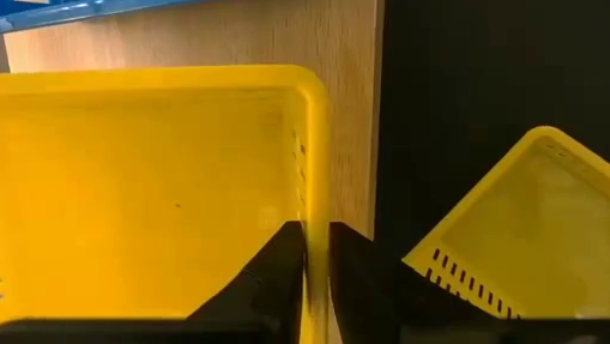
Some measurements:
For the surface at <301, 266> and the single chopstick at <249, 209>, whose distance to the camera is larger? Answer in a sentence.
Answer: This image doesn't seem to have a single chopstick in it.
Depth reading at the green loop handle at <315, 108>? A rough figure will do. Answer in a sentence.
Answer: This image doesn't seem to have a green loop handle in it.
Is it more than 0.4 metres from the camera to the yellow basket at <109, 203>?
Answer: nope
